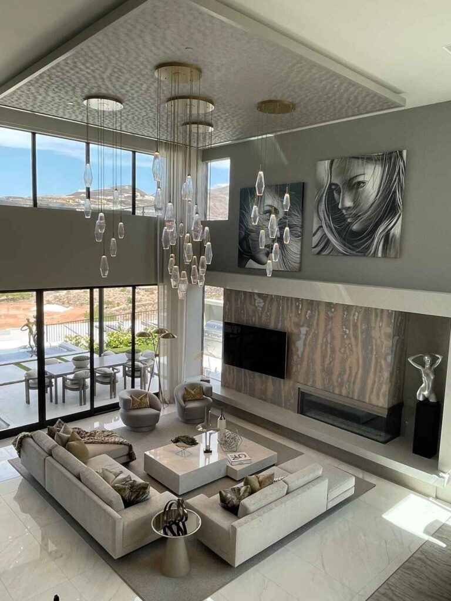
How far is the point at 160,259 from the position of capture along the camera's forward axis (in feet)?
32.8

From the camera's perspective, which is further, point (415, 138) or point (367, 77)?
point (415, 138)

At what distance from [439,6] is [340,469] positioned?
5.89 m

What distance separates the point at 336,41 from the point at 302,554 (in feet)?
18.7

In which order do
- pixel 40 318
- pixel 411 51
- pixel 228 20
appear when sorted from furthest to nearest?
pixel 40 318 > pixel 411 51 > pixel 228 20

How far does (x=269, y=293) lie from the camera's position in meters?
9.05

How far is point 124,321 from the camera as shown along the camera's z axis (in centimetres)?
1001

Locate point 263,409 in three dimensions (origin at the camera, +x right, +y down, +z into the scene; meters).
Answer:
(0.77, 2.19, 9.30)

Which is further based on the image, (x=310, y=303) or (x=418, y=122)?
(x=310, y=303)

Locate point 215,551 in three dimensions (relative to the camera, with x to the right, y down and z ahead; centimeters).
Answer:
(-11, 293, 541)

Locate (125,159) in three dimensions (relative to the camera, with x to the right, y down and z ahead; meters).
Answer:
(-2.07, -2.93, 9.66)

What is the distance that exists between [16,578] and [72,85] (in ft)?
18.8

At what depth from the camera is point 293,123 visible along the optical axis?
293 inches

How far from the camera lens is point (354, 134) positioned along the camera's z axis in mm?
7910

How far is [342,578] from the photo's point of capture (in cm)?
519

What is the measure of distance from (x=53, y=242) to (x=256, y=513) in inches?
228

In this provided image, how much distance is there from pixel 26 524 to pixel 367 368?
5.63 metres

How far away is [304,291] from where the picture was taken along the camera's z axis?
8.45 metres

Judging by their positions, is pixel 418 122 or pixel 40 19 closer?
pixel 40 19

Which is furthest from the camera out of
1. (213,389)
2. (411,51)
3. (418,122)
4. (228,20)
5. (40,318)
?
(213,389)

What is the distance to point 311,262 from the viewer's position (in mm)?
8734

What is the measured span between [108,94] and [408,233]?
4.88 meters

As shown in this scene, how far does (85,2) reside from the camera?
13.3ft
